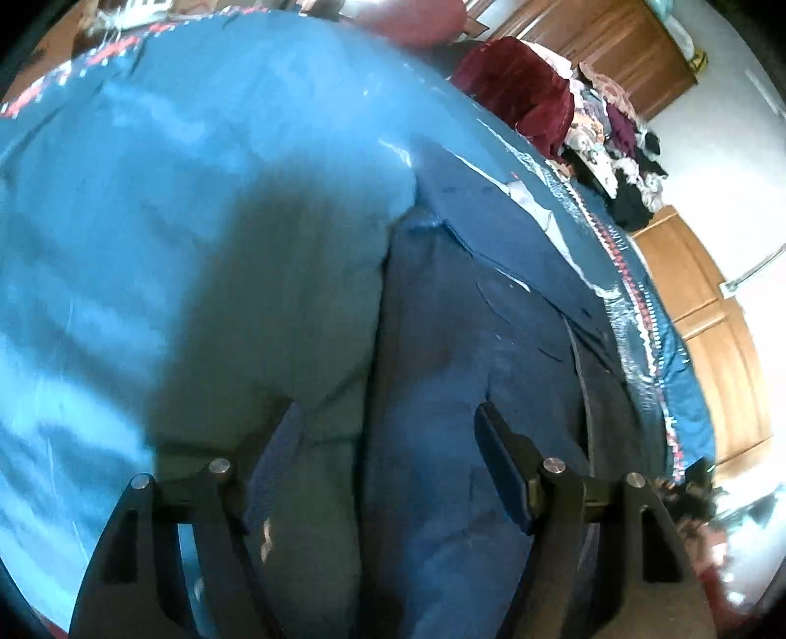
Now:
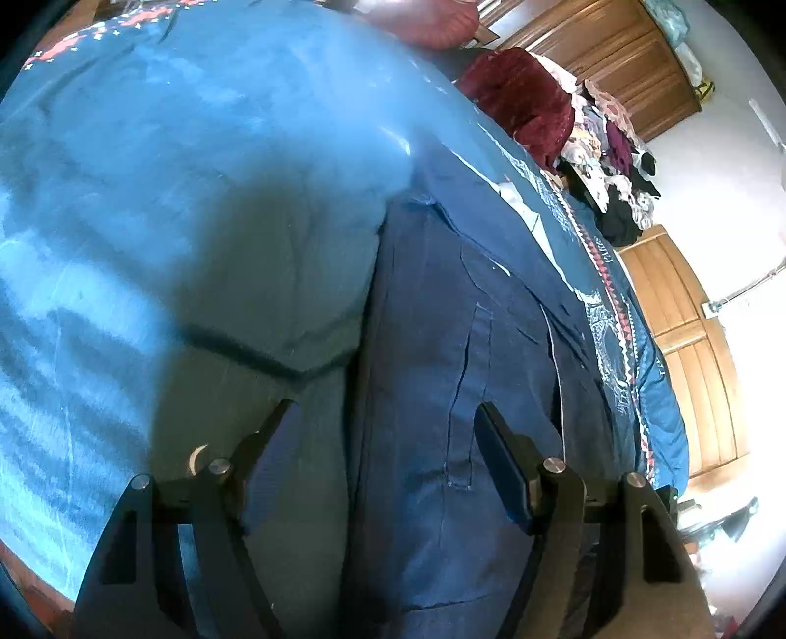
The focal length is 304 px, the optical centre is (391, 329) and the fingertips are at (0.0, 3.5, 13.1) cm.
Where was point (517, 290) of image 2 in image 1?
[536, 304]
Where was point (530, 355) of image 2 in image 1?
[556, 374]
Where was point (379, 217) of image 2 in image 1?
[385, 248]
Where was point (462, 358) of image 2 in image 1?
[483, 383]
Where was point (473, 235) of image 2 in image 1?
[486, 252]
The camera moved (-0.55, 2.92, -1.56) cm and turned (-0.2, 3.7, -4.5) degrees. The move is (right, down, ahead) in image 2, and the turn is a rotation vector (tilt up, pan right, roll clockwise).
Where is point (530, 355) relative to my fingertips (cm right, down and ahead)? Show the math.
Match in image 1: (556, 374)
Lens distortion: too large to triangulate
Estimated depth ≈ 28.9 cm
Right of the camera ≈ 14.3 cm
Down from the camera ≈ 2.7 cm
Offset = (right, down, depth) − fingertips = (14.3, 2.7, 28.9) − (0.0, 3.5, 13.1) = (14.3, -0.8, 15.8) cm
Between the fingers? no
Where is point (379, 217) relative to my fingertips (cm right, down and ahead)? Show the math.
Match in image 1: (385, 248)
Lens distortion: too large to triangulate
Estimated depth ≈ 22.2 cm
Right of the camera ≈ -0.9 cm
Down from the camera ≈ -8.6 cm
Offset = (right, down, depth) − fingertips = (-0.9, -8.6, 22.2) − (0.0, 3.5, 13.1) = (-0.9, -12.1, 9.1) cm
Between the fingers? no
